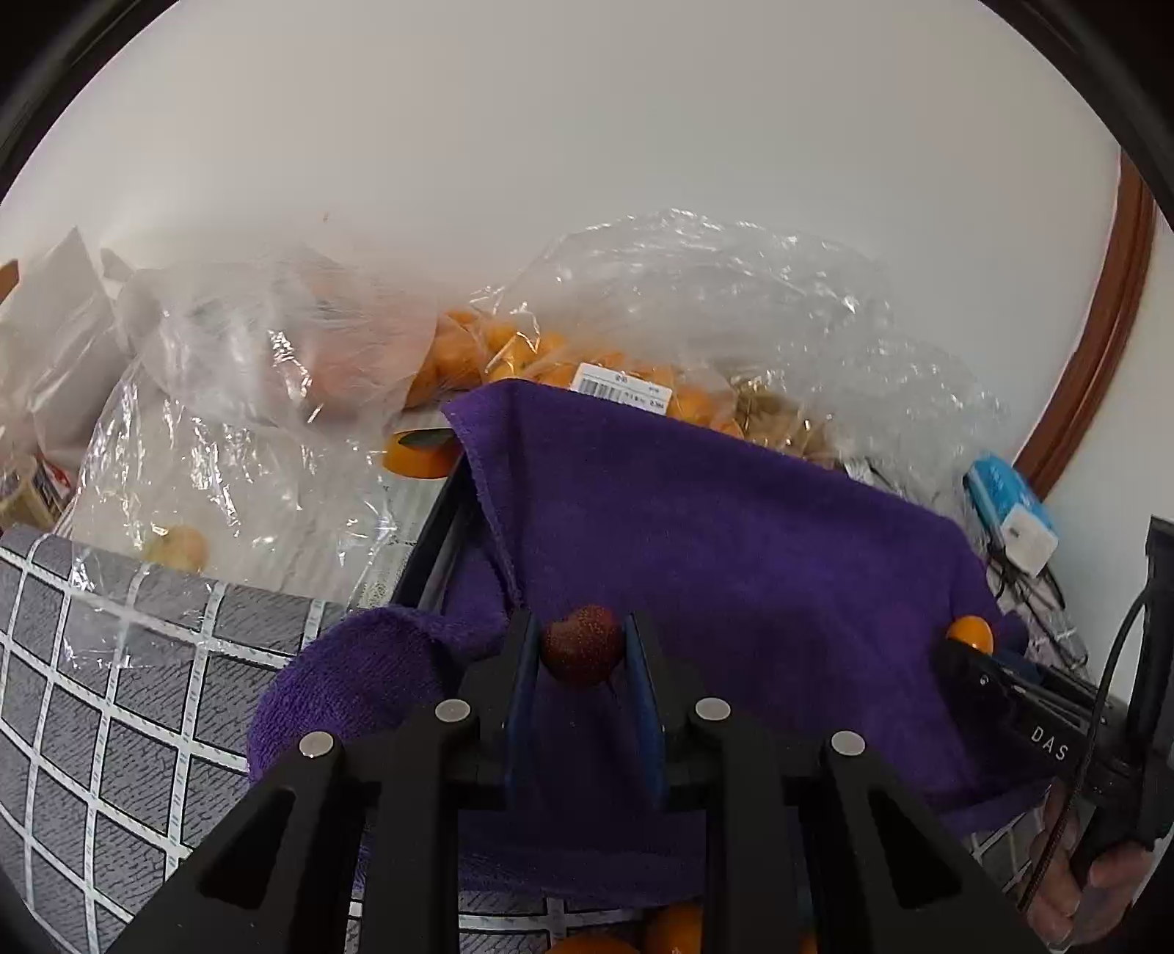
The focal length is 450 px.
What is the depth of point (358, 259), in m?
0.28
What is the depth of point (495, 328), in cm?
25.5
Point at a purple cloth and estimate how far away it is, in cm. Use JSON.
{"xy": [808, 591], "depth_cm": 20.8}
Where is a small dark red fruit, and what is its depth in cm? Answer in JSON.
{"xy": [585, 643], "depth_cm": 11.7}
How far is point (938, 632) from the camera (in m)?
0.20
